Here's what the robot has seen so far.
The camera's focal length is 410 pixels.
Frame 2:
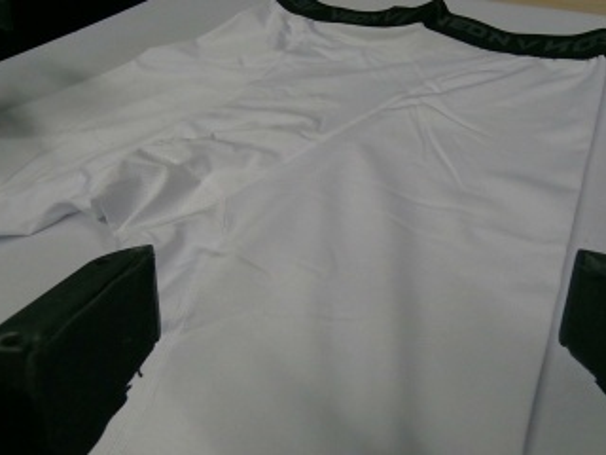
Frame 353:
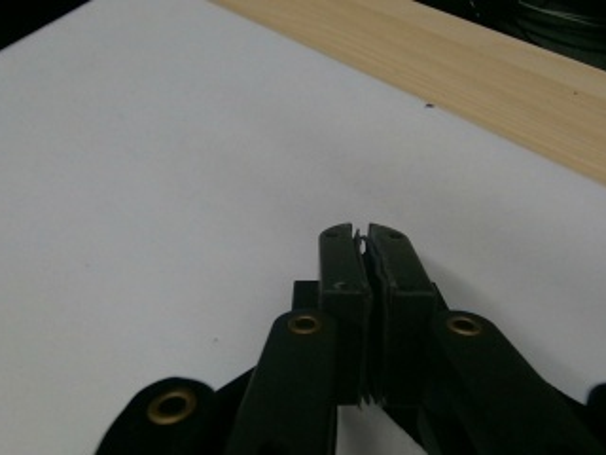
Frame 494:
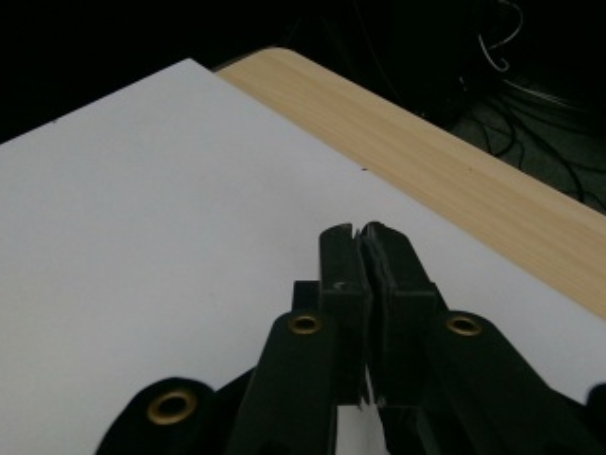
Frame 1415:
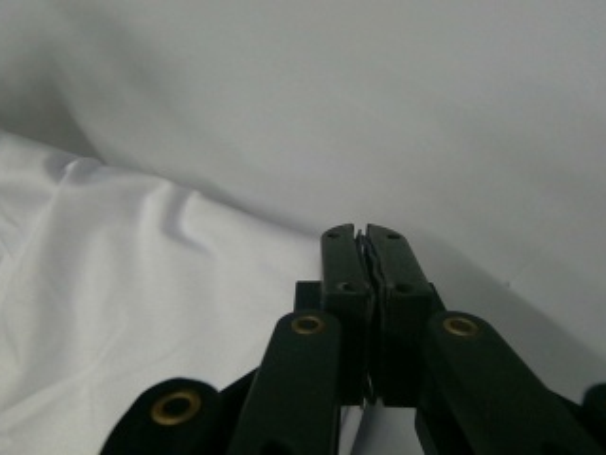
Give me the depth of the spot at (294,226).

Roughly 15 cm

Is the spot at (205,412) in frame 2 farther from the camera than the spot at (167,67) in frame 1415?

No

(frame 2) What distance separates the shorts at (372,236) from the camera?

Roughly 21 cm

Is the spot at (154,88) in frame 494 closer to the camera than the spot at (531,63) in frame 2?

No

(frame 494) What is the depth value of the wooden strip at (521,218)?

Roughly 27 cm

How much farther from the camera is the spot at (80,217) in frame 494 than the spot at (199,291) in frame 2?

6 cm

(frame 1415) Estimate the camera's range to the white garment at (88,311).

Roughly 17 cm

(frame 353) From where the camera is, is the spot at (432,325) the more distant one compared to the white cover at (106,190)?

No

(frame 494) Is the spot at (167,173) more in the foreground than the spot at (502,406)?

No

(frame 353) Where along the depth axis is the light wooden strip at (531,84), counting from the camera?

Roughly 21 cm

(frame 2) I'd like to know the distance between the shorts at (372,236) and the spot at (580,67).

Roughly 20 cm

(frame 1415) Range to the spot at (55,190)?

Roughly 19 cm

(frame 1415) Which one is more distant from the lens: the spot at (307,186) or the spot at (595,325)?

The spot at (307,186)

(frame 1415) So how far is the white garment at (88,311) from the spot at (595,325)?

Roughly 17 cm

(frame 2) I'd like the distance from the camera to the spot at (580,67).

Roughly 27 cm

